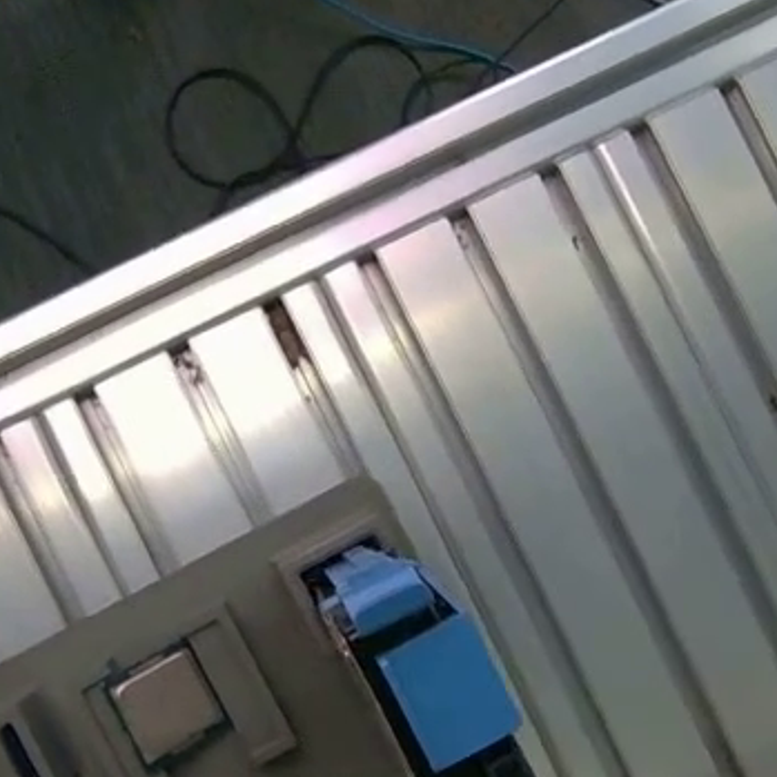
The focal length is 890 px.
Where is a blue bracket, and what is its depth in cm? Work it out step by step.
Position in the image: (441, 675)
Edges: (384, 675), (465, 616)
Apparent span = sqrt((465 - 384)^2 + (675 - 616)^2) = 100 px
Actual span ≈ 2.0 cm
Depth = focal length * actual span / apparent span = 890 * 2.0 / 100 = 17.8 cm
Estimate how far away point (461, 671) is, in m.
0.178
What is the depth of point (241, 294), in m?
0.340
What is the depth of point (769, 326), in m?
0.343
